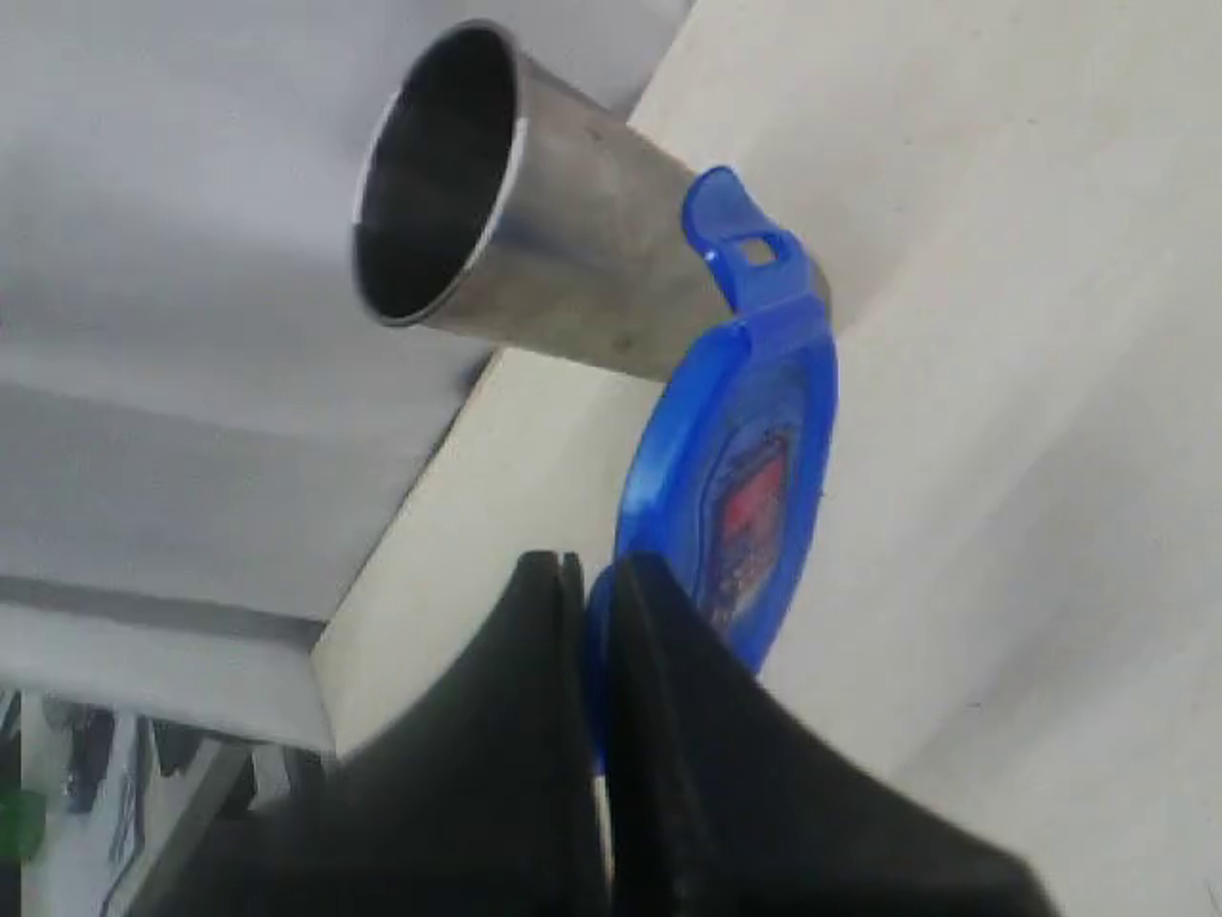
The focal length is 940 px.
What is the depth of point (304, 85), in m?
0.384
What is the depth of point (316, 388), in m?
0.466
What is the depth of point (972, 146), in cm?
31.2
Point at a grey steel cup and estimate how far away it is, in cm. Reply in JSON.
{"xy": [520, 211], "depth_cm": 24.2}
